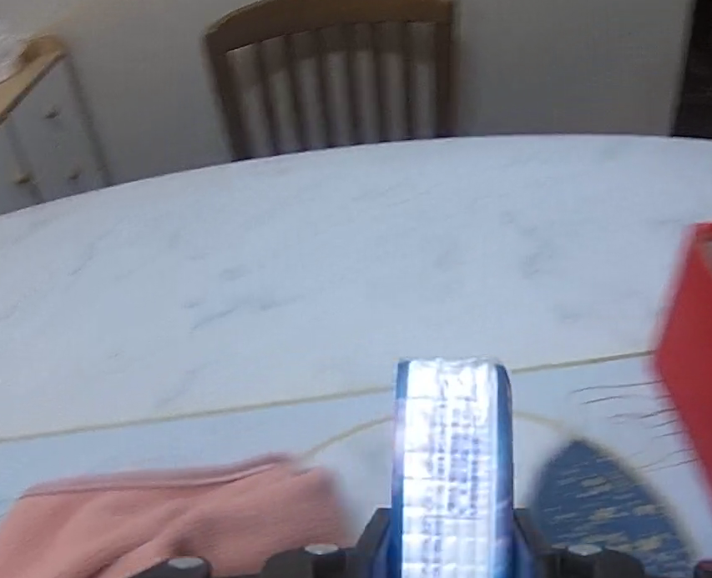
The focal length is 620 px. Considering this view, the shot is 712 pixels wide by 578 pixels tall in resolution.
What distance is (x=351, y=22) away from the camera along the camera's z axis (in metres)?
1.035

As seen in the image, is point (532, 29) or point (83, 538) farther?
point (532, 29)

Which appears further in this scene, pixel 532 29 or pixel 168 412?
pixel 532 29

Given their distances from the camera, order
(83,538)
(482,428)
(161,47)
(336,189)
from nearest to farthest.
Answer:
1. (482,428)
2. (83,538)
3. (336,189)
4. (161,47)

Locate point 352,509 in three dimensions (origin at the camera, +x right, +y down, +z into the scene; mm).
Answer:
(-4, 110, 300)

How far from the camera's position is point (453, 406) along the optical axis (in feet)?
0.433

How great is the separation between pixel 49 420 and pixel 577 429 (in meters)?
0.333

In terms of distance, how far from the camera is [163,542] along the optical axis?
0.788ft

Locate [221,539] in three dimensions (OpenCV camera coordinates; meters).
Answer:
(-0.061, 0.105, 0.249)

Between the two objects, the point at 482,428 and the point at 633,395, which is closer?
the point at 482,428

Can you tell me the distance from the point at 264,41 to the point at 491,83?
1.532 feet

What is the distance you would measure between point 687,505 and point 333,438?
194 mm

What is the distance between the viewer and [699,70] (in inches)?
96.77

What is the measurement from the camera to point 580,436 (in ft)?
1.024

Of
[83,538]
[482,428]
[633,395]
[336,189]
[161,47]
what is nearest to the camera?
[482,428]

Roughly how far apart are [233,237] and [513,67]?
898mm

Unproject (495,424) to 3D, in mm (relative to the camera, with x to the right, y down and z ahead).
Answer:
(30, 29, 128)

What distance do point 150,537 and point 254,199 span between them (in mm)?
332

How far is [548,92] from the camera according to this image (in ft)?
4.014

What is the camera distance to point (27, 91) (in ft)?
3.019

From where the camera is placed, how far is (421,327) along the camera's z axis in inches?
15.41

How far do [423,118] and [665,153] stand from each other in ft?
2.273

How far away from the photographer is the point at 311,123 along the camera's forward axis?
1.188m
